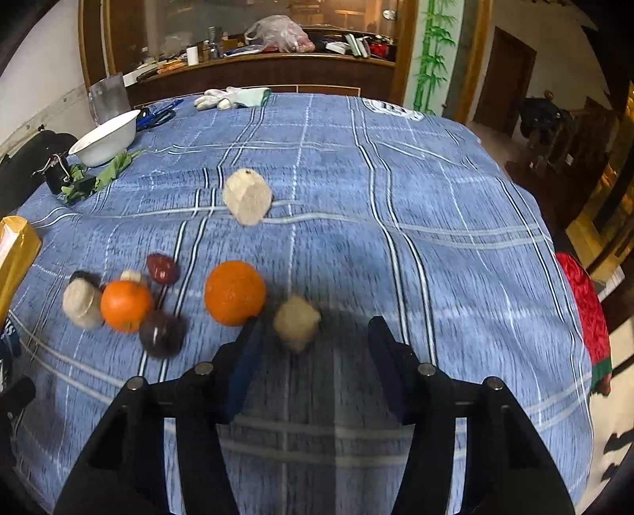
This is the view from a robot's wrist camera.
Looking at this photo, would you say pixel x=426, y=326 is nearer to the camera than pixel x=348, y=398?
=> no
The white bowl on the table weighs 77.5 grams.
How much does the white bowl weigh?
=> 77.5 grams
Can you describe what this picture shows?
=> Two pairs of black gripper fingers reach over a blue patterned cloth scattered with orange fruits, pale chunks and dark oval items, with a white bowl and a cluttered counter behind.
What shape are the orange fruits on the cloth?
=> Round, like balls
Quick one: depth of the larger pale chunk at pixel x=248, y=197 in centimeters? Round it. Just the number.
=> 16
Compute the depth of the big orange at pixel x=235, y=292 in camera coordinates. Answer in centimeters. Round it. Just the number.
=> 11
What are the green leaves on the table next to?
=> A white bowl
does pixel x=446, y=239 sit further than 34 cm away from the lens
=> no
